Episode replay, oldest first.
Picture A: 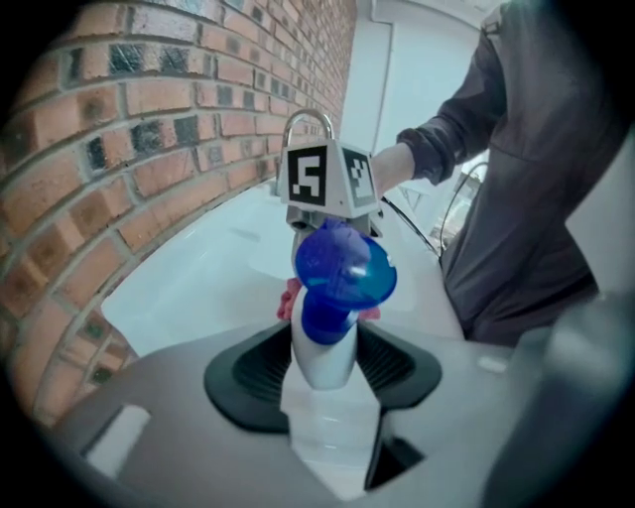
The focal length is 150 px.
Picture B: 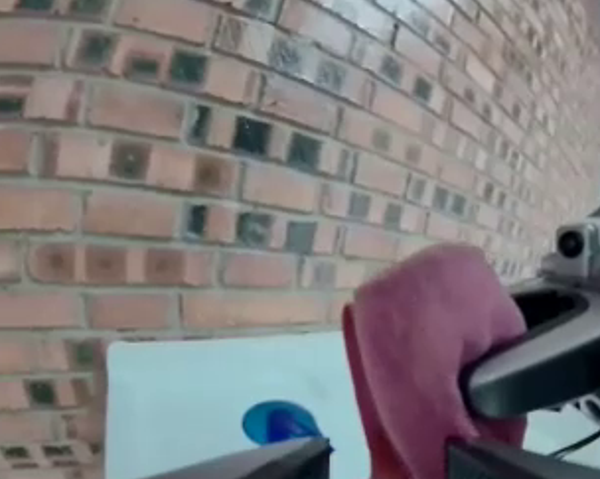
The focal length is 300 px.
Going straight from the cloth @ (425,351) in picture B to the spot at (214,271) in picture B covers 14.3 inches.
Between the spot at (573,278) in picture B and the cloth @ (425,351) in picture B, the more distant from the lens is the spot at (573,278) in picture B.
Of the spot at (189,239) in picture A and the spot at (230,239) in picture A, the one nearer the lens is the spot at (189,239) in picture A.
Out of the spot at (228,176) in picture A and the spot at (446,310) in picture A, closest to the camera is the spot at (446,310) in picture A.
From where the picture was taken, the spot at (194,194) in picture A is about 9.0 inches away.
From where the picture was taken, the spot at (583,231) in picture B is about 4.9 inches away.
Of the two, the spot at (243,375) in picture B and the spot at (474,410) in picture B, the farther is the spot at (243,375) in picture B.
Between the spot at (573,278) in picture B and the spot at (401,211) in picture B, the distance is 16.6 inches.
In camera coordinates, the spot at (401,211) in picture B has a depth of 21.3 inches.
